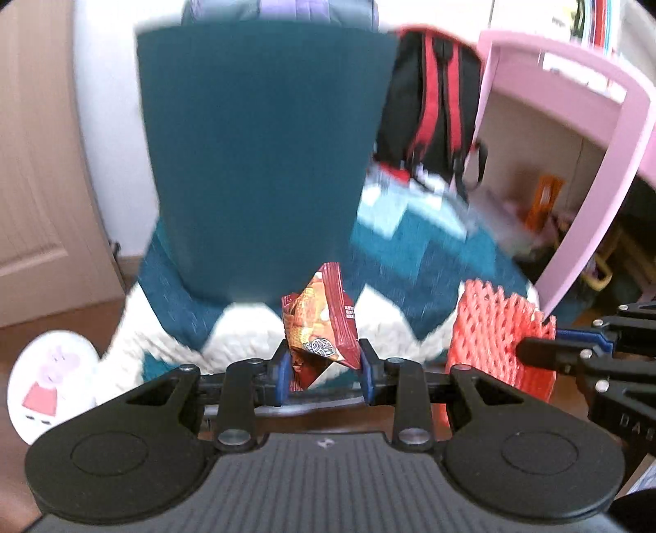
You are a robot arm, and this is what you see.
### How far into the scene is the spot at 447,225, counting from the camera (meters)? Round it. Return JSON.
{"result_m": 0.53}

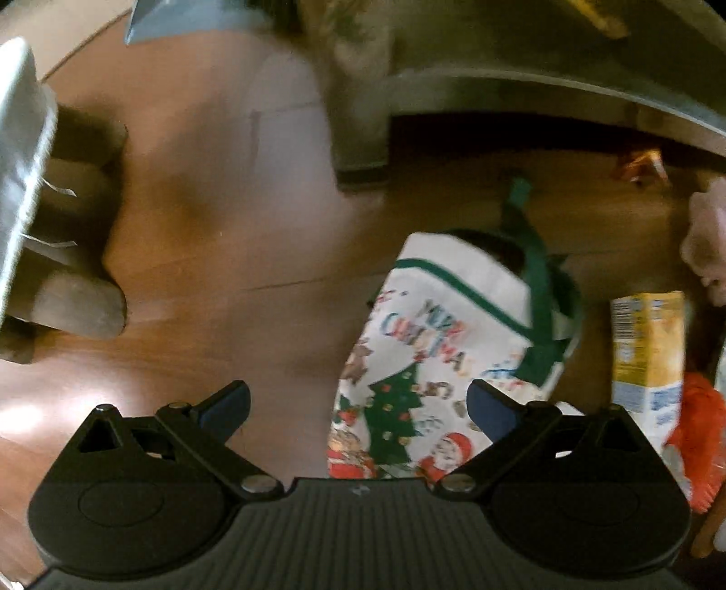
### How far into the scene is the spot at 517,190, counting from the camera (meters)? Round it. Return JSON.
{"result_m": 0.22}

